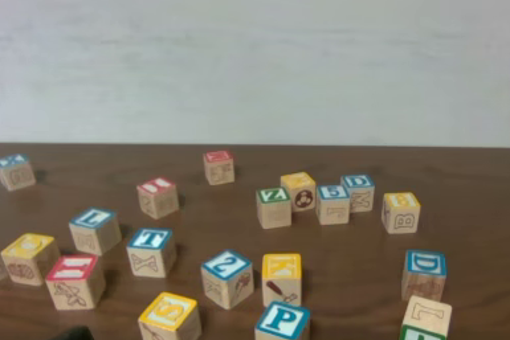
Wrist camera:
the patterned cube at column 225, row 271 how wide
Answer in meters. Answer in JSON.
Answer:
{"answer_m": 0.045}
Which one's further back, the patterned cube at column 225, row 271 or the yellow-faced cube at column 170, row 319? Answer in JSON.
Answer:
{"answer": "patterned cube"}
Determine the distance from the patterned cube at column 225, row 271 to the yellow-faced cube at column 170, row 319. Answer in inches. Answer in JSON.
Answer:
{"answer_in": 2.3}
